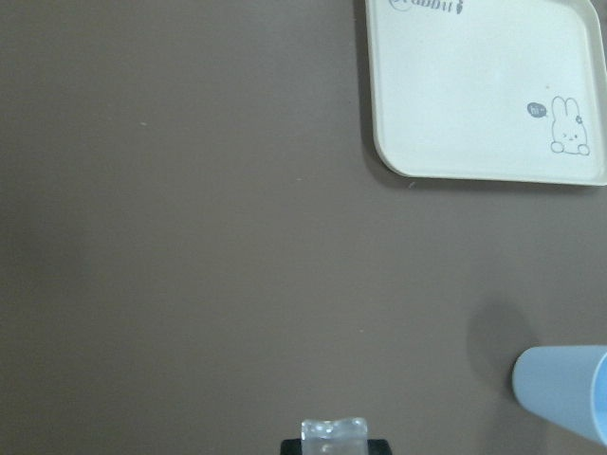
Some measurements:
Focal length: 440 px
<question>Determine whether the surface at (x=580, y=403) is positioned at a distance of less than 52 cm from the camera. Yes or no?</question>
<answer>yes</answer>
